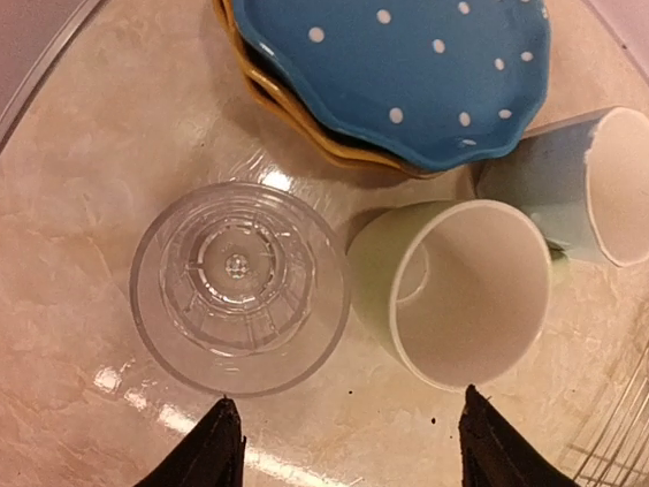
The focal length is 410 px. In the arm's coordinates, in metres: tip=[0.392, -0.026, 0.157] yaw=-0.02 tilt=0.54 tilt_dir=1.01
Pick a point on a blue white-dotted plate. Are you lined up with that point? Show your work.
Blue white-dotted plate: pixel (409, 42)
Spot straight below the gripper: (275, 302)
Gap right in the image ≈ 0.057 m
Gap up in the image ≈ 0.132 m
Image right, in the arm's axes = (cos(yaw), sin(yaw)) = (cos(-0.02), sin(-0.02)) = (1.000, -0.020)
Image up, in the arm's axes = (-sin(yaw), cos(yaw)) = (0.020, 1.000)
Move = gap right * image right + gap up * image up = 0.057 * (1.000, -0.020) + 0.132 * (0.020, 1.000) = (0.060, 0.131) m
New position = tip + move = (0.392, -0.026) + (0.060, 0.131) = (0.452, 0.105) m
Length of the move = sqrt(0.060^2 + 0.131^2) = 0.144 m
Lined up (within 0.02 m)? 0.144 >= 0.02, so no
